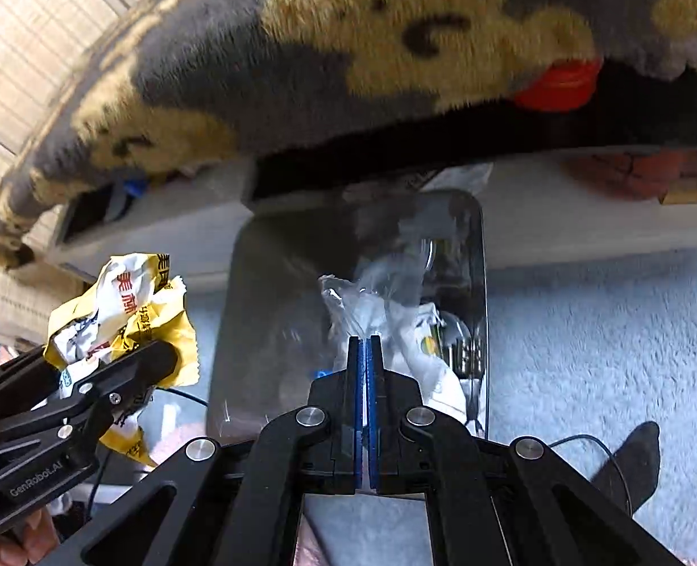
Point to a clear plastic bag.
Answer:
(372, 299)

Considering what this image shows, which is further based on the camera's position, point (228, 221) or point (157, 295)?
point (228, 221)

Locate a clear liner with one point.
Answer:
(247, 321)

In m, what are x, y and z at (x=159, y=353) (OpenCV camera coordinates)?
(-0.085, 0.033, 0.139)

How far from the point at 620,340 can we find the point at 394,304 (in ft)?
1.070

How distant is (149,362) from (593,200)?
421 millimetres

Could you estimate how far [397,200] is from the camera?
234 mm

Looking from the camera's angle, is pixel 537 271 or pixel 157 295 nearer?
pixel 157 295

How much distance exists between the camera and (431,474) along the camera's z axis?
0.066 m

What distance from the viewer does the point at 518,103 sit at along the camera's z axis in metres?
0.237

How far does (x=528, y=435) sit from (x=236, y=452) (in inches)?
14.98

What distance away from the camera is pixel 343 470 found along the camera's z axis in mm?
68

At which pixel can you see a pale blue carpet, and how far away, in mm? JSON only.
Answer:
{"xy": [644, 344], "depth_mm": 309}

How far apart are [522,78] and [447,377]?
16.3 cm

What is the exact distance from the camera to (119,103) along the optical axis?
15.3 centimetres

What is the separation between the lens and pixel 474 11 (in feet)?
0.334

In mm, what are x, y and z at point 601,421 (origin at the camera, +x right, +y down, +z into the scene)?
(294, 169, 307)

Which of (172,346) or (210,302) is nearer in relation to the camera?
(172,346)

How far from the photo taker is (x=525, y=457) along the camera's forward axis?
0.203ft

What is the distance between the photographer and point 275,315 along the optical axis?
0.818ft
